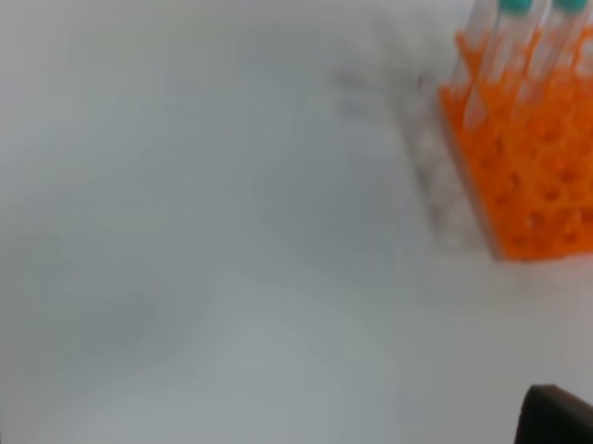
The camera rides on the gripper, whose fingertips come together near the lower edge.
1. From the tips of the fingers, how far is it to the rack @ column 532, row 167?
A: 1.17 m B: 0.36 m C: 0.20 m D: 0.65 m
B: 0.36 m
